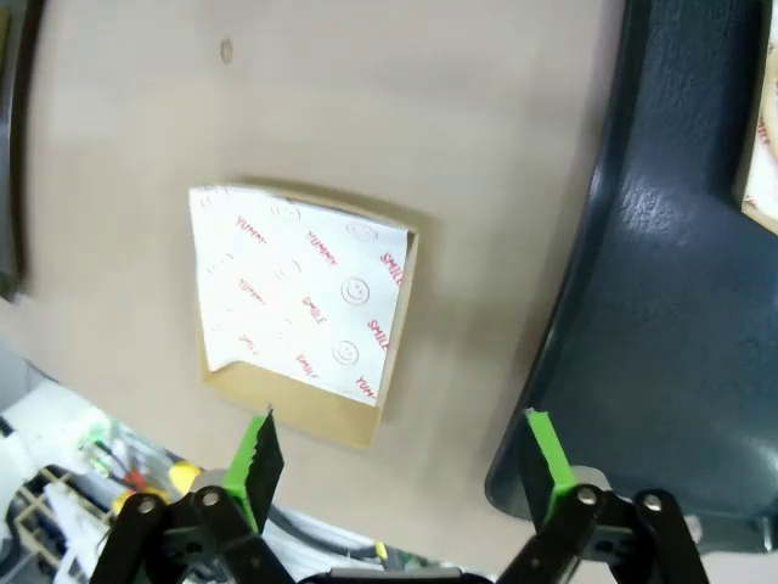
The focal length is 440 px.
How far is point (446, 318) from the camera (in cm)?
25.7
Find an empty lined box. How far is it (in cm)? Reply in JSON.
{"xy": [305, 310], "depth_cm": 28.1}
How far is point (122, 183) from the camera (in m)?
0.290
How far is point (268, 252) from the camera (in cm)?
26.3
